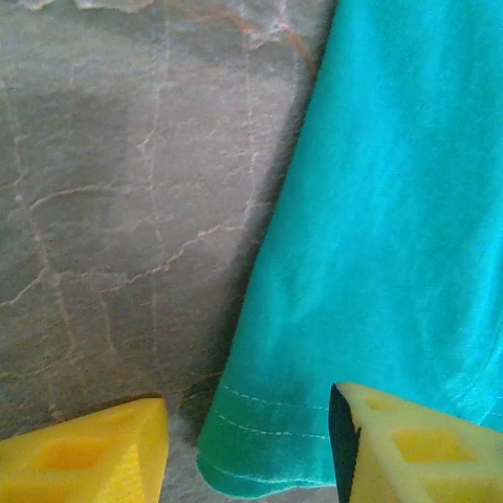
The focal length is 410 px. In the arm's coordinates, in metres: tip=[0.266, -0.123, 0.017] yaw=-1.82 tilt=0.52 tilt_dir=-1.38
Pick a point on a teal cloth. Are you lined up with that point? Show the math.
Teal cloth: pixel (416, 275)
Going straight down, the gripper lands at: (239, 395)
Gap right in the image ≈ 0.056 m
Gap up in the image ≈ 0.022 m
Image right, in the arm's axes = (cos(yaw), sin(yaw)) = (cos(-1.82), sin(-1.82)) = (-0.247, -0.969)
Image up, in the arm's axes = (-sin(yaw), cos(yaw)) = (0.969, -0.247)
Move = gap right * image right + gap up * image up = 0.056 * (-0.247, -0.969) + 0.022 * (0.969, -0.247) = (0.007, -0.060) m
Goal = tip + move = (0.266, -0.123) + (0.007, -0.060) = (0.273, -0.183) m
Length of the move = sqrt(0.007^2 + (-0.060)^2) = 0.060 m
Lined up (within 0.02 m)? 0.060 >= 0.02, so no
